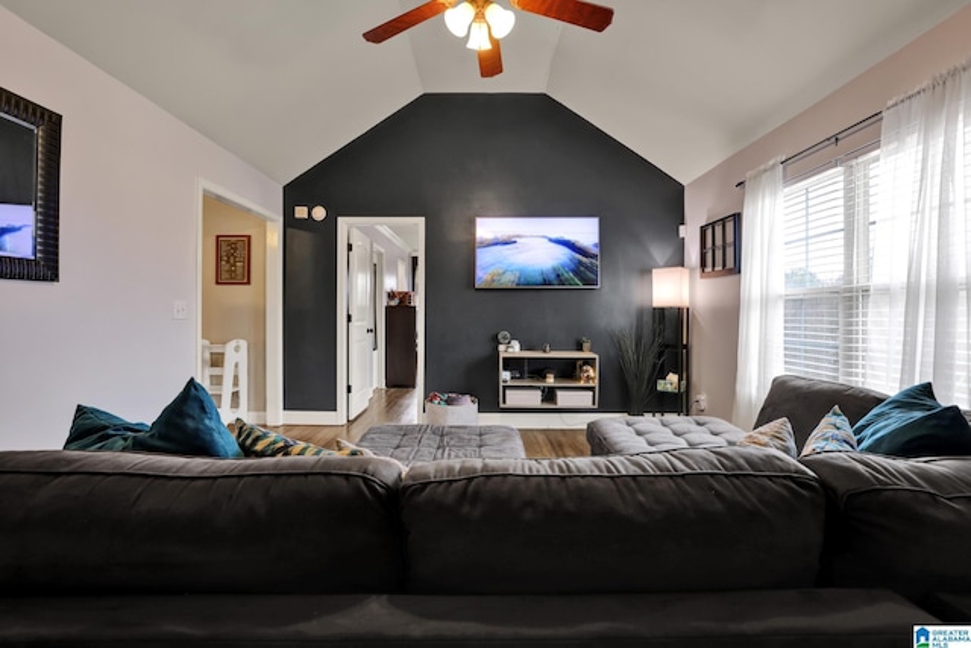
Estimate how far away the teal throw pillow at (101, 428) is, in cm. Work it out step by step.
Edges: (75, 407), (148, 430)
Real size ≈ 19.3 cm
Size in the image = √((148 - 75)² + (430 - 407)²) = 77 px
Focal length ≈ 470 px
Distance = focal length × real size / size in the image = 470 × 19.3 / 77 = 117.8 cm
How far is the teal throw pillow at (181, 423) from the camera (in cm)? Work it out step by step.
Edges: (133, 448), (240, 448)
Real size ≈ 24.8 cm
Size in the image = 240 - 133 = 107 px
Distance = focal length × real size / size in the image = 470 × 24.8 / 107 = 108.9 cm
